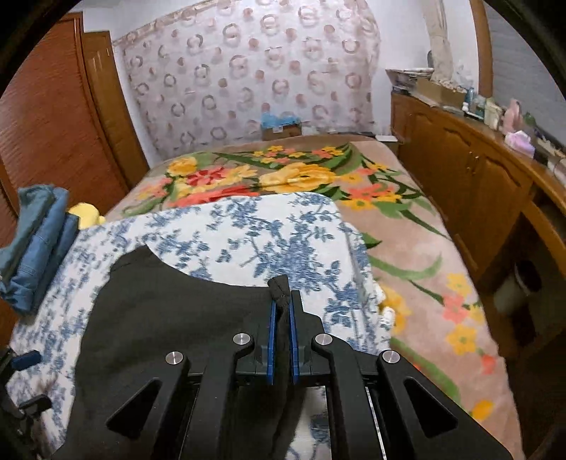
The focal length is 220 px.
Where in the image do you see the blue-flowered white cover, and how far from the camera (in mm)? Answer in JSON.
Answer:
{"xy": [269, 234], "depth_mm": 281}

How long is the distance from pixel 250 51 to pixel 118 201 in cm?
149.1

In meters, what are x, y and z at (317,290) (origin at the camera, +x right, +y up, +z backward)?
(0.037, -0.046, -0.215)

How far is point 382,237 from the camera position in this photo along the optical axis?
570mm

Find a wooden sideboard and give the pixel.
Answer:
(477, 184)

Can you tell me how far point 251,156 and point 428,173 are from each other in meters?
1.174

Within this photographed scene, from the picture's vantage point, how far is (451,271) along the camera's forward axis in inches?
17.63

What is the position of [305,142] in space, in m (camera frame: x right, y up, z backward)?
(0.149, 0.582, -1.197)

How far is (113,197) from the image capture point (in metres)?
1.022

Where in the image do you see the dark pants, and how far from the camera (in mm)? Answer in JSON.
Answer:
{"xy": [169, 318], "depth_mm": 169}

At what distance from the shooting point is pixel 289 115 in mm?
1671

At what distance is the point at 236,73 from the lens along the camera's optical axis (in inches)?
55.87

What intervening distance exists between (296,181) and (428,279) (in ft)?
2.050

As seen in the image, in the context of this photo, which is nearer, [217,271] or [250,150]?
[217,271]

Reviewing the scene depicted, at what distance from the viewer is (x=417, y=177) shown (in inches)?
54.51

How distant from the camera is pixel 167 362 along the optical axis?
64 millimetres

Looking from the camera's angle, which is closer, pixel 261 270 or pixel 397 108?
pixel 261 270

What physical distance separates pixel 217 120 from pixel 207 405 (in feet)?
6.800

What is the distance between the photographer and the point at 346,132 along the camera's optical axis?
5.573 feet
